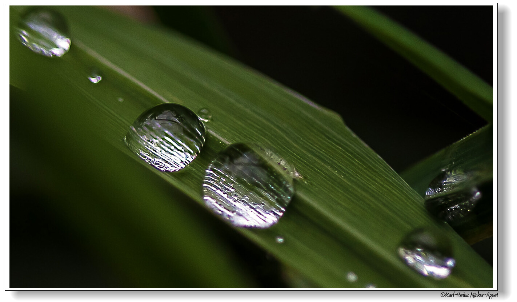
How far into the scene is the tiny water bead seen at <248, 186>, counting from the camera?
Somewhere near 19 millimeters.

